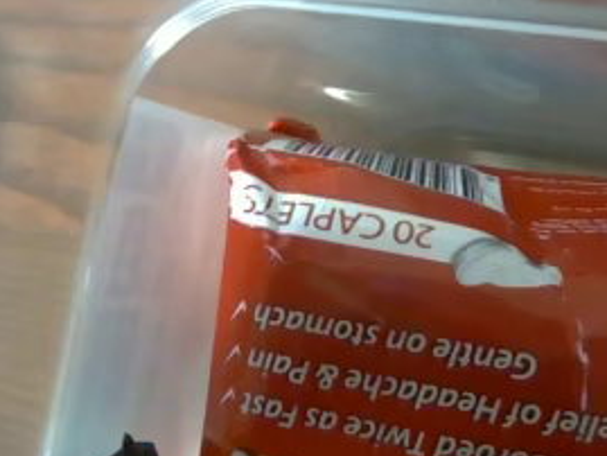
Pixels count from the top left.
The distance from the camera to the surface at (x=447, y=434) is 3.0 inches.
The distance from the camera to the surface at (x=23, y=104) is 7.8 inches.
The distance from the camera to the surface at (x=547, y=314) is 2.9 inches.
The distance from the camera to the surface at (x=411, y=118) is 5.7 inches.
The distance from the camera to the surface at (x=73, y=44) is 7.5 inches.
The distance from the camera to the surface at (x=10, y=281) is 7.8 inches.
